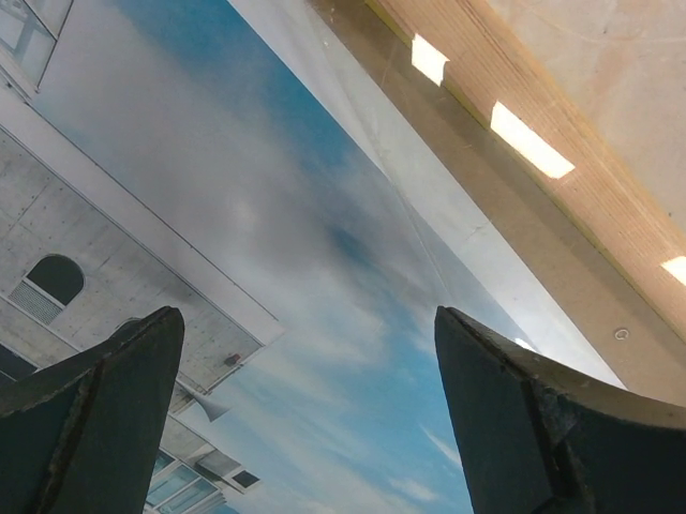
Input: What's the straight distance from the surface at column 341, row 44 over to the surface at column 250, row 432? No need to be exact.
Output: 15 cm
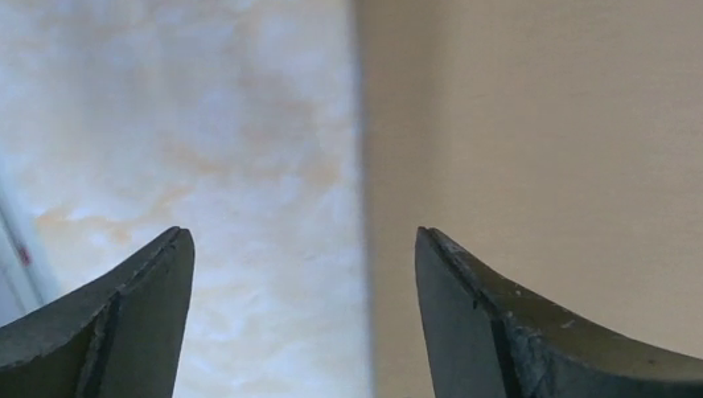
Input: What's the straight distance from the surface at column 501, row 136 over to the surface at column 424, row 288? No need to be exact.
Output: 8 cm
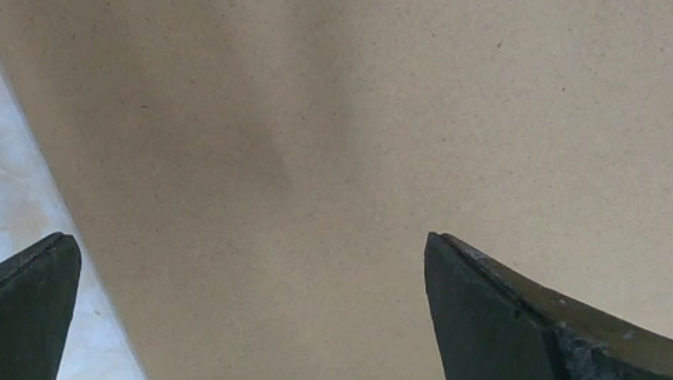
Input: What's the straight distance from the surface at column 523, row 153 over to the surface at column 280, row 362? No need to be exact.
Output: 11 cm
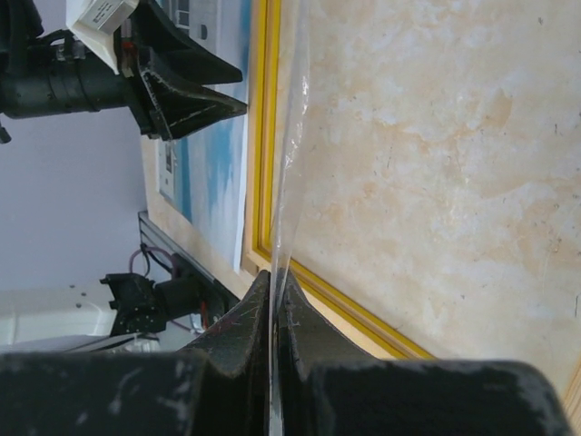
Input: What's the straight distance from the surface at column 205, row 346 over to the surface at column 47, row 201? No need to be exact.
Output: 81 cm
